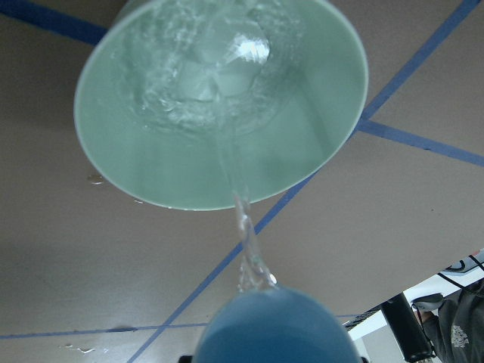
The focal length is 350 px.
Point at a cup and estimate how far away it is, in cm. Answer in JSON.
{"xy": [283, 62], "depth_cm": 17.3}
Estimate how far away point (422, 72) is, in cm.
20.7
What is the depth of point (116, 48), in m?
0.15
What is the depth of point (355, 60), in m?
0.14
